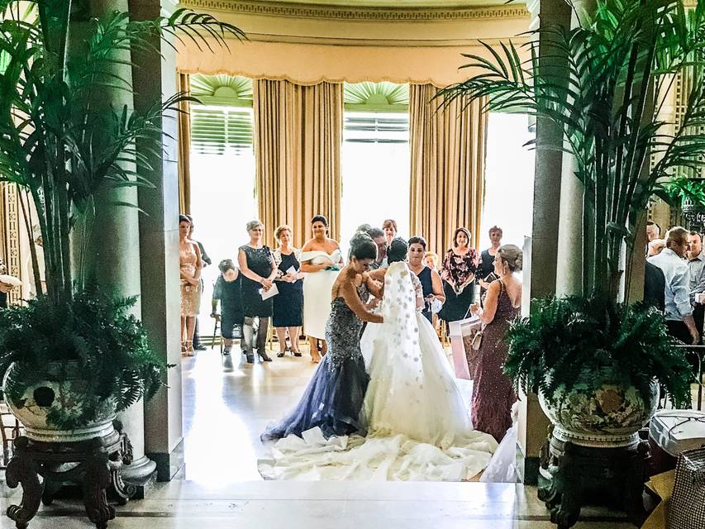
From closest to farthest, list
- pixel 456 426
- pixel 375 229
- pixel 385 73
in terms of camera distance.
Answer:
pixel 456 426
pixel 375 229
pixel 385 73

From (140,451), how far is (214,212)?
6417 millimetres

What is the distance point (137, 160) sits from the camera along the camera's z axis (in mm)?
3759

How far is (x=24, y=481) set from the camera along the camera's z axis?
3.49 m

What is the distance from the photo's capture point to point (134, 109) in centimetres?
398

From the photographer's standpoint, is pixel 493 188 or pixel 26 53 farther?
pixel 493 188

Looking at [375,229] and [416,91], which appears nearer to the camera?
[375,229]

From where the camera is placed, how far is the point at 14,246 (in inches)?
359

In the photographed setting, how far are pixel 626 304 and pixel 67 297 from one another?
2775 millimetres

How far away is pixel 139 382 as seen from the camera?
357 centimetres

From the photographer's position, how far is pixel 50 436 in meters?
3.51

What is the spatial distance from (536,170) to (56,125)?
2.48 metres

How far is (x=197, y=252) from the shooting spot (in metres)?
8.61

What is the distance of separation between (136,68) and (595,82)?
237cm

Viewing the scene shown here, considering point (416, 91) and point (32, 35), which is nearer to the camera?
point (32, 35)

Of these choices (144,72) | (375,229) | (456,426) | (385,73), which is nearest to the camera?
(144,72)

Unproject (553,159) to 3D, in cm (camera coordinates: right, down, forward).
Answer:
(110, -57, 407)

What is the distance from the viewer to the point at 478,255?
351 inches

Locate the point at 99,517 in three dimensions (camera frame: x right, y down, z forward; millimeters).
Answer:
(-1202, 1200, 3514)

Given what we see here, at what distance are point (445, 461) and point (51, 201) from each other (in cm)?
320

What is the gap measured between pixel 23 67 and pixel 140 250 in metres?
1.16

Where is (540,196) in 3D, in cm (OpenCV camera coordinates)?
(105, -38, 412)

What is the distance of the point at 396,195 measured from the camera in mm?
10635
